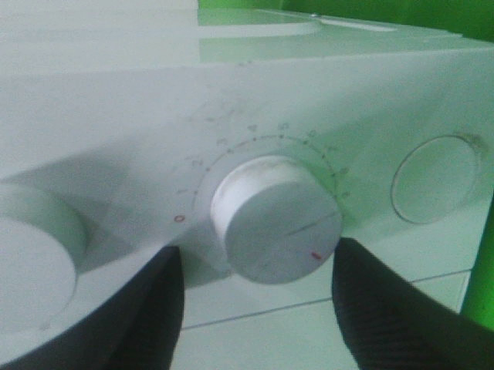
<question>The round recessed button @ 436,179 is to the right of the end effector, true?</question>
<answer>yep</answer>
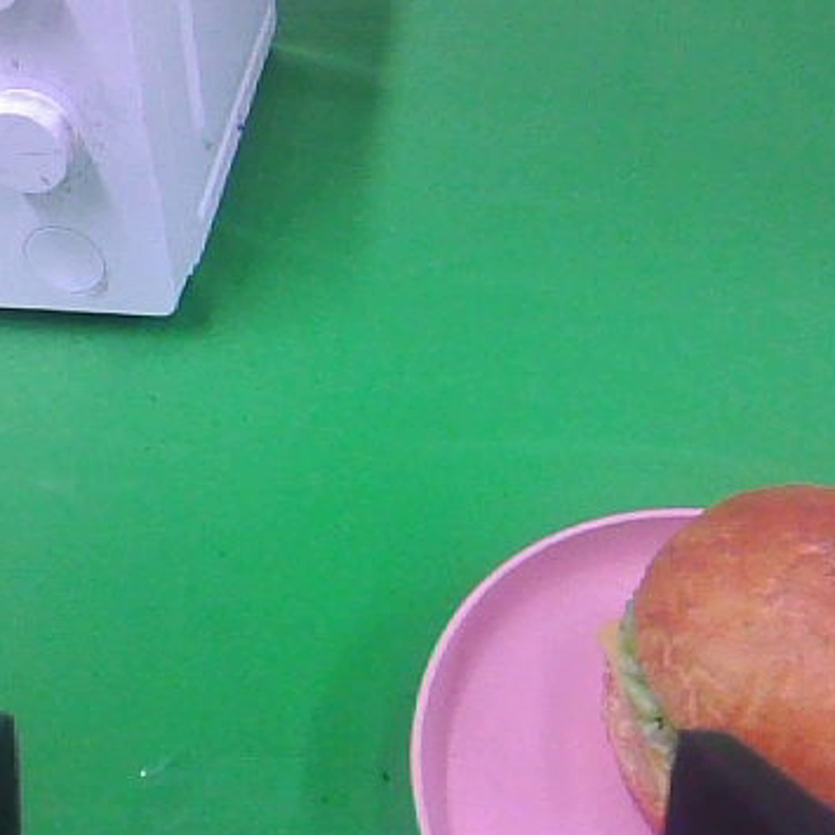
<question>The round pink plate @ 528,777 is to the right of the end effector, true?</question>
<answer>yep</answer>
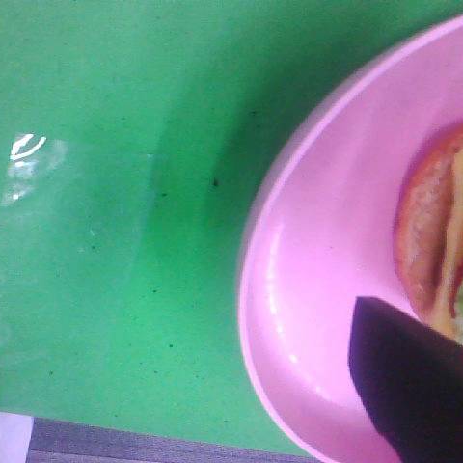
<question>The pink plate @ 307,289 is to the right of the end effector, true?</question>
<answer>yep</answer>
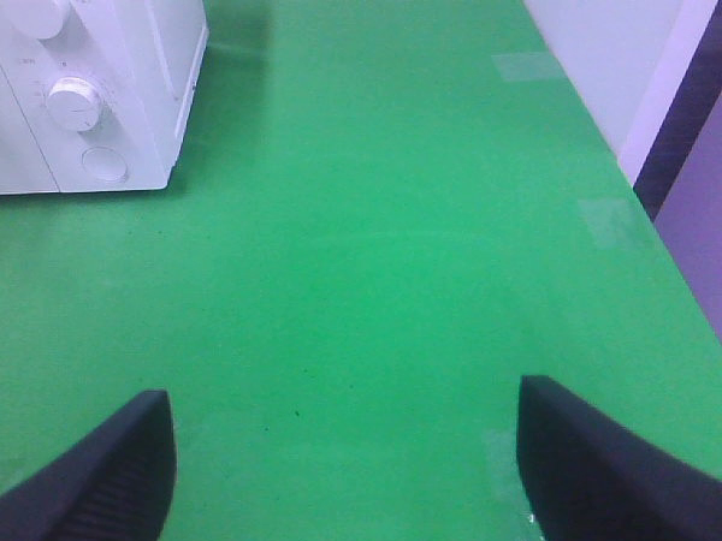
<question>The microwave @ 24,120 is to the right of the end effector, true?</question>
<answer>nope</answer>
